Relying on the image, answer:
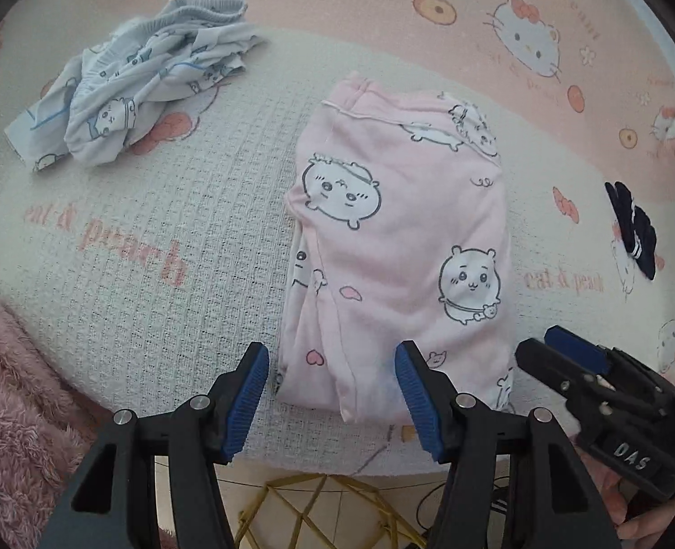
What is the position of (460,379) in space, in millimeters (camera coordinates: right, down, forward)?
(62, 52, 123)

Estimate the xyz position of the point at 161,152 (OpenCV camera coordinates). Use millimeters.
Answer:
(-115, -81, 145)

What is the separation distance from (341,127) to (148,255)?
0.12m

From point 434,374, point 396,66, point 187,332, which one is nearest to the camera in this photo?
point 434,374

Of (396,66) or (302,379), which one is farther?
(396,66)

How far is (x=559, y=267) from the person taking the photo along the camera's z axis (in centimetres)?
19.3

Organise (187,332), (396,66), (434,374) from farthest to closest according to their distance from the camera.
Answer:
(396,66)
(187,332)
(434,374)

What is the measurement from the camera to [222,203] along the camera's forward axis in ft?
0.48

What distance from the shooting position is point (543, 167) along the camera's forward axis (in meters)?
0.23

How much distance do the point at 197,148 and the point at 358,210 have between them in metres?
0.12

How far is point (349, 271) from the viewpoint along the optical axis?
0.12m

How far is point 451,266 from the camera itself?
127 millimetres

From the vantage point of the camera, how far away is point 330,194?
12.2 cm

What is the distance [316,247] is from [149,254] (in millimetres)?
94

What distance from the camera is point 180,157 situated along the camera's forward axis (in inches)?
5.80

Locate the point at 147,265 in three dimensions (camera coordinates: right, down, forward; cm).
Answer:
(-10.2, -0.5, 12.6)

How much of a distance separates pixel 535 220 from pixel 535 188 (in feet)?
0.14

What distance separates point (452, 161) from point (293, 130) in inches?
4.12

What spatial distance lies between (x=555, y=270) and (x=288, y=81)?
27.6cm

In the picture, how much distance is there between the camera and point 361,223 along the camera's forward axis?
0.395 feet

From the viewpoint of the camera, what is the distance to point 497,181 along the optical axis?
142 mm

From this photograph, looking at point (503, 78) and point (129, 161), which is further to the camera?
point (503, 78)
